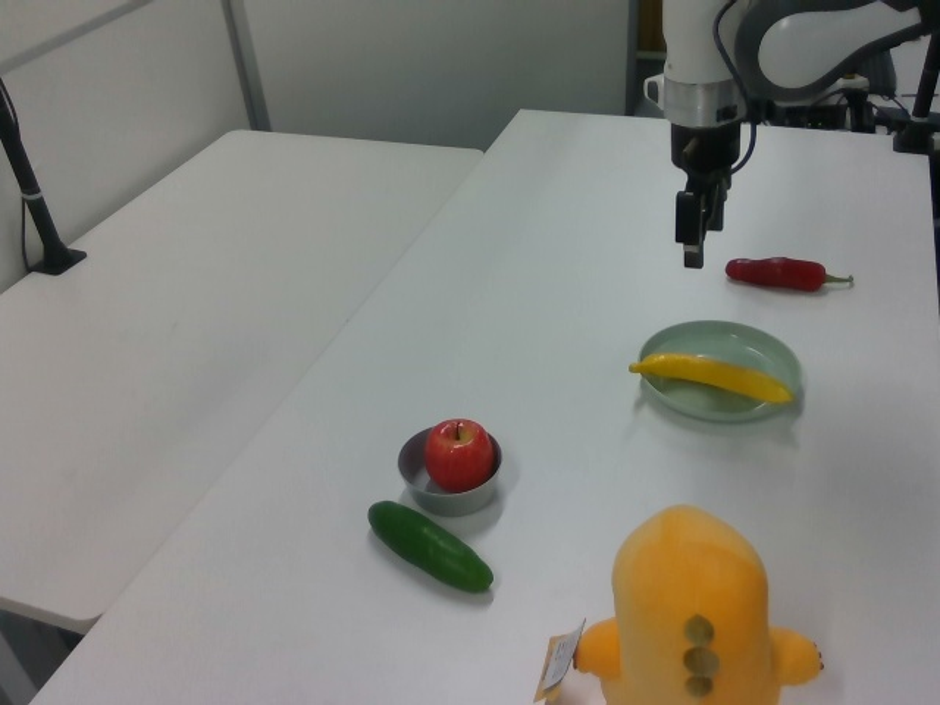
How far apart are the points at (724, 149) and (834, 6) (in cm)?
21.2
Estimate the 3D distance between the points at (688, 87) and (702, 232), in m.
0.166
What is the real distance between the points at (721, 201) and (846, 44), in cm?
31.0
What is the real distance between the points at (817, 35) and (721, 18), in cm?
12.2
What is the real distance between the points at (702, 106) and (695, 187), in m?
0.097
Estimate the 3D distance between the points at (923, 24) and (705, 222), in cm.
30.1
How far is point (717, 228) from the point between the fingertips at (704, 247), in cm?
4.3
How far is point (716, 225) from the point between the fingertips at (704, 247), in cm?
4.4
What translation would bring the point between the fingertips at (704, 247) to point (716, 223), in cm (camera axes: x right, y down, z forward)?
2.0, -3.2, 2.3
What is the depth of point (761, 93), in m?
0.849
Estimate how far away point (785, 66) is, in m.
0.805
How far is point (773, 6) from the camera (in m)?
0.798
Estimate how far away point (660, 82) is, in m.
0.979
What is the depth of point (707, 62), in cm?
91.1
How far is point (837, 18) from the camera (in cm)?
78.1
